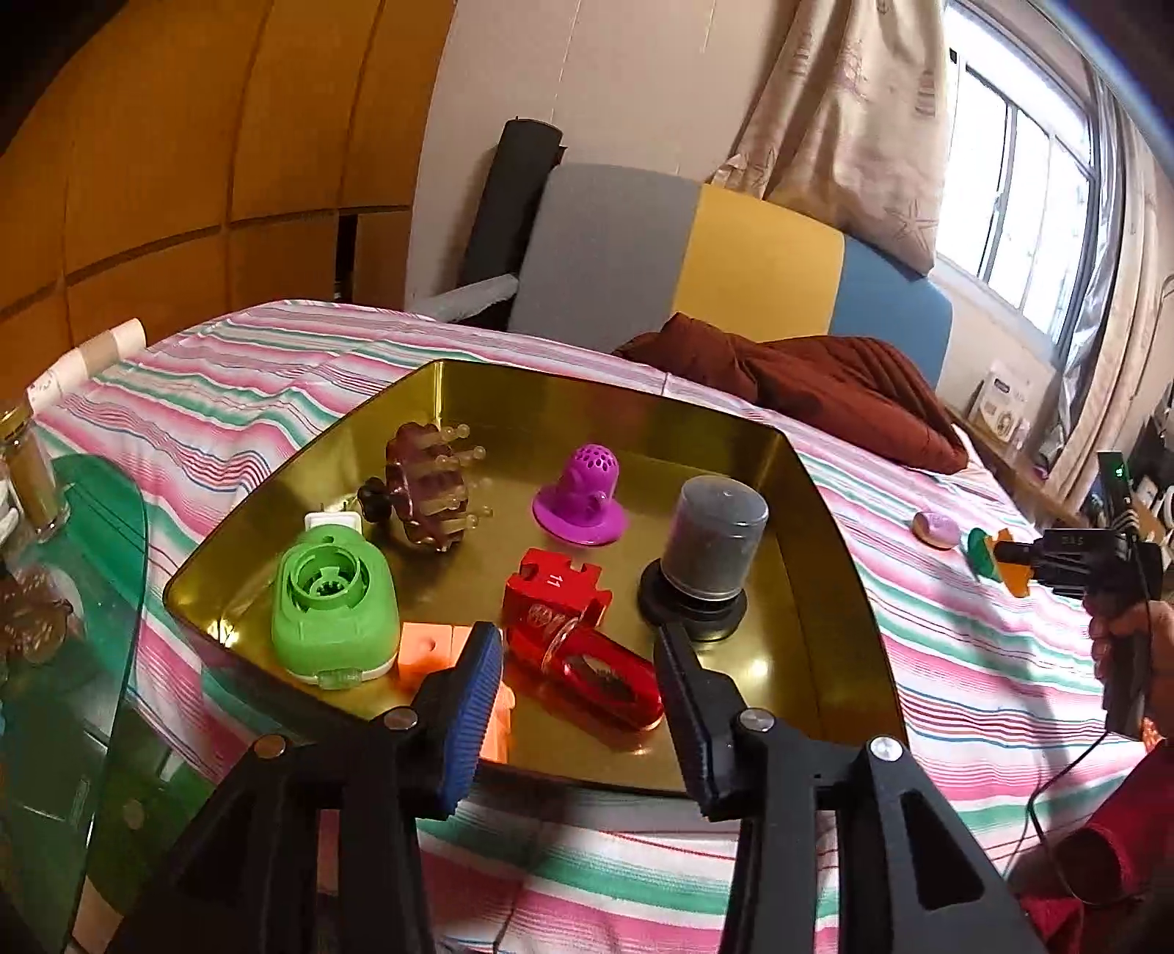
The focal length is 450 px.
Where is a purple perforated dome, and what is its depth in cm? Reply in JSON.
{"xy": [584, 499], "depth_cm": 24.6}
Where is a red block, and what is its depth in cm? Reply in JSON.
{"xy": [554, 588], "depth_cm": 19.8}
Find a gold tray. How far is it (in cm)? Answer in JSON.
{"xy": [815, 514], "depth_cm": 23.4}
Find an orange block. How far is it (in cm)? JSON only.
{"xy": [424, 648], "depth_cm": 15.4}
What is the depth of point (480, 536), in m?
0.24
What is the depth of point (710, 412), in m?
0.31
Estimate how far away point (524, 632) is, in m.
0.17
